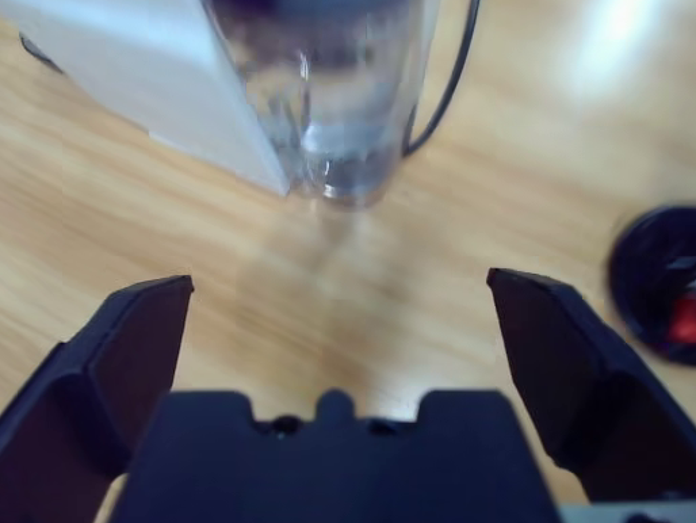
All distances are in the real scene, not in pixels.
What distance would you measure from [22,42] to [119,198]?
17.7 centimetres

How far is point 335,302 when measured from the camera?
0.291 meters

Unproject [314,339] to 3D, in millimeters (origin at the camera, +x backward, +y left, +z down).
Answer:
(-286, 24, 56)

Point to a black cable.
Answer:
[465, 46]

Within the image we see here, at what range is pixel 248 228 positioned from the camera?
30.5 cm

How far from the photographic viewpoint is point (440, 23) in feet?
1.069

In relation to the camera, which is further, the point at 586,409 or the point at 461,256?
the point at 461,256

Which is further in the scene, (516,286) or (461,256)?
(461,256)

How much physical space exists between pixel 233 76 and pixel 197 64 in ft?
0.051

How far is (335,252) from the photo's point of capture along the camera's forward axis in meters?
0.298

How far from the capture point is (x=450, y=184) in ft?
0.993

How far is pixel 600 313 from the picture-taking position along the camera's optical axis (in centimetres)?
27.9

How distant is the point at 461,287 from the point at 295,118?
0.530 ft

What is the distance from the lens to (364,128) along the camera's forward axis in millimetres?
211

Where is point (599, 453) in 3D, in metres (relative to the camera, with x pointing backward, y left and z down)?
(-0.078, -0.050, 0.038)

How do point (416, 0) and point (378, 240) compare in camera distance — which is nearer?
point (416, 0)

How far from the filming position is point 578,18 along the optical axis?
12.62 inches

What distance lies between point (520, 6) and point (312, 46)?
26.1 centimetres
